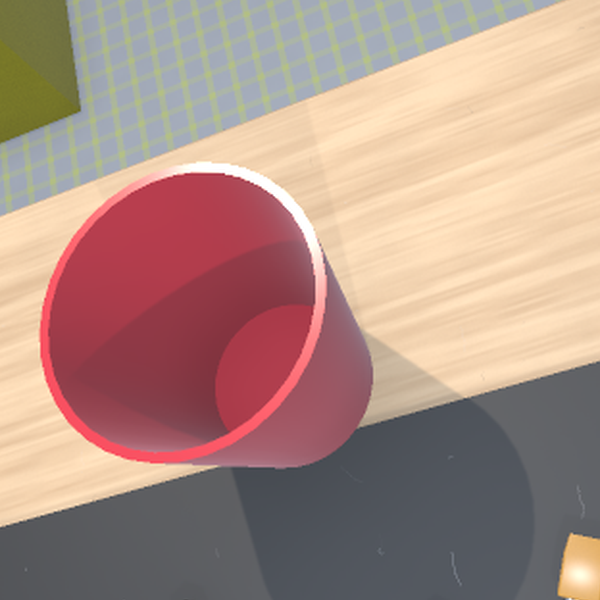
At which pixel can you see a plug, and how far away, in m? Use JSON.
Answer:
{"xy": [583, 577], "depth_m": 0.310}

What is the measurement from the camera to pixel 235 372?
378mm

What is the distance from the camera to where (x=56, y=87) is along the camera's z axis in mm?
1467

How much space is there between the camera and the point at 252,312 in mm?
380

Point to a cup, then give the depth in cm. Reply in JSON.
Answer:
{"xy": [204, 325], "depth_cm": 36.9}

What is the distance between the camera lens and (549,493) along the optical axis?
0.328 meters

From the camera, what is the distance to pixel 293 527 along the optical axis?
35.5cm
